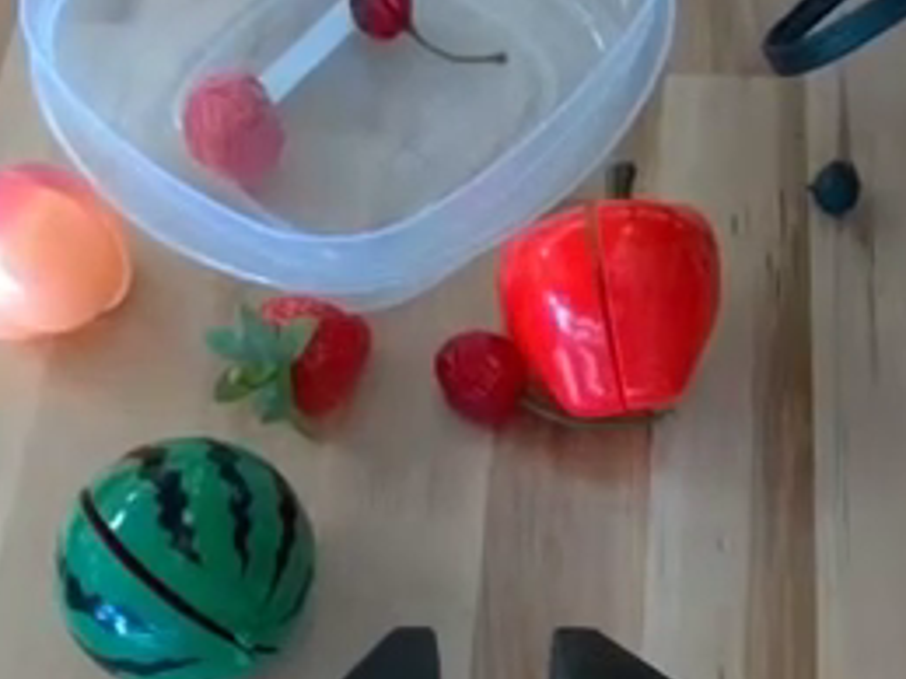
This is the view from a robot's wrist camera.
I'm trying to figure out the layout here. Is the peach ball at (26,253) on the left or the right of the red pepper in the photo? Answer: left
Keeping the striped green ball at (187,561) where it is, which way must the peach ball at (26,253) be moved to reach it, right or left? Answer: right
in the photo, does the red pepper have to go down or up to get to the striped green ball at (187,561)? Answer: down
In the image, to move the striped green ball at (187,561) to the strawberry at (302,358), is the direction down or up? Answer: up
Consider the cherry. Is the striped green ball at (187,561) to its right or its left in the image? Answer: left
Looking at this image, is the red pepper placed to the right or the left of the strawberry at (302,358)? Answer: right
The cherry doesn't move. Which direction in the frame, up or down, does the strawberry at (302,358) have to travel to reach it? Answer: up
